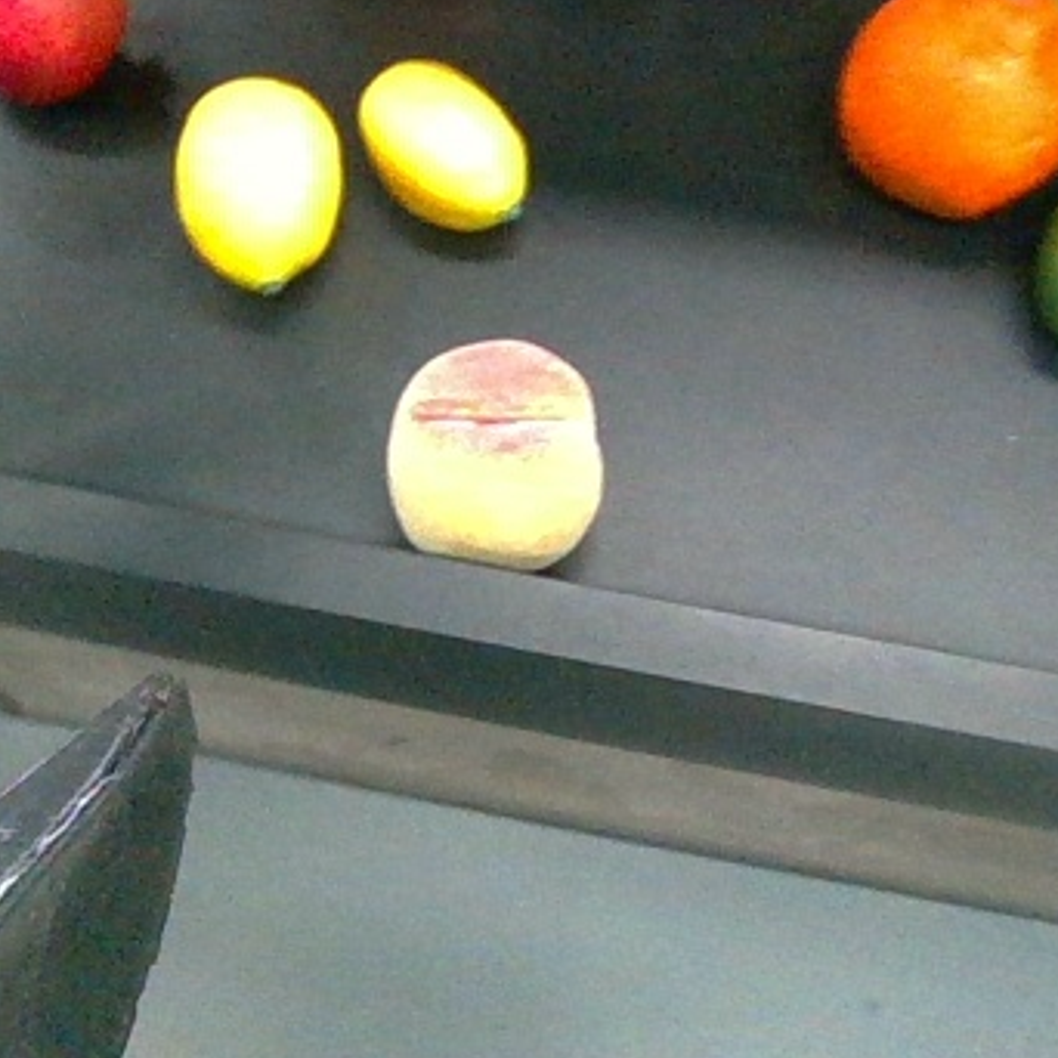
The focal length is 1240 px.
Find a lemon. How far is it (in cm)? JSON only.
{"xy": [258, 168], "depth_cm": 46.7}
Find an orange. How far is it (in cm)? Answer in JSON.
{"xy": [966, 94], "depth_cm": 46.8}
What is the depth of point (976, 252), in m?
0.518
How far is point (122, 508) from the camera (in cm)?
39.5
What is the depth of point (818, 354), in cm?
49.5
